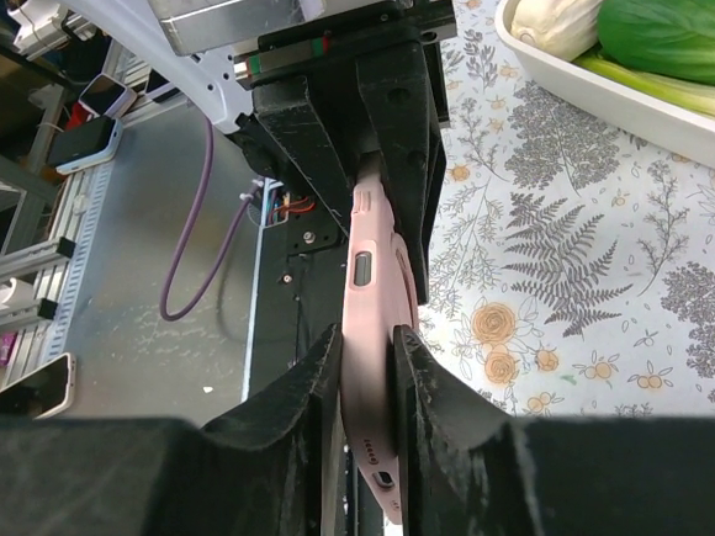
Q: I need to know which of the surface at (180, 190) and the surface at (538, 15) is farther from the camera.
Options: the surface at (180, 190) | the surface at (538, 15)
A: the surface at (180, 190)
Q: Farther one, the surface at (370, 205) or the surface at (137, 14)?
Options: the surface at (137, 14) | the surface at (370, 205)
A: the surface at (137, 14)
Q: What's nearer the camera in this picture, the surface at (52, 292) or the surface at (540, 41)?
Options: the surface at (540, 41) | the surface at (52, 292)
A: the surface at (540, 41)
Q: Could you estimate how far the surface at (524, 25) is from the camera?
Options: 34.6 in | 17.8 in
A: 17.8 in
